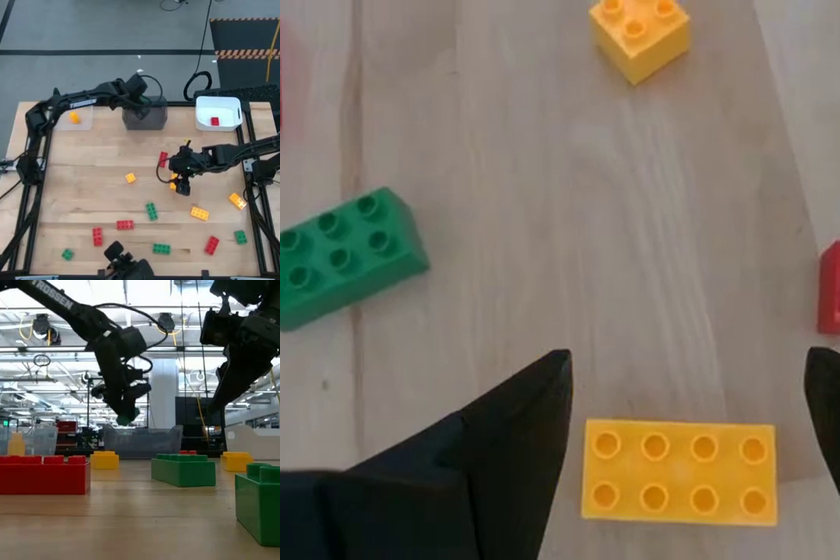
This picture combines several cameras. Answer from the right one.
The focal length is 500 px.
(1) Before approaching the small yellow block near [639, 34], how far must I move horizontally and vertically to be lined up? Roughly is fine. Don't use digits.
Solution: one centimetre to the left, eight centimetres up
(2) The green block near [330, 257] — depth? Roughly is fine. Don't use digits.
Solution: nineteen centimetres
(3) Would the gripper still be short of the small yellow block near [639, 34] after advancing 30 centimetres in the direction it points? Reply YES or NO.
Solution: NO
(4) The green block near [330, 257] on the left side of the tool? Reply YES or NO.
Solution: YES
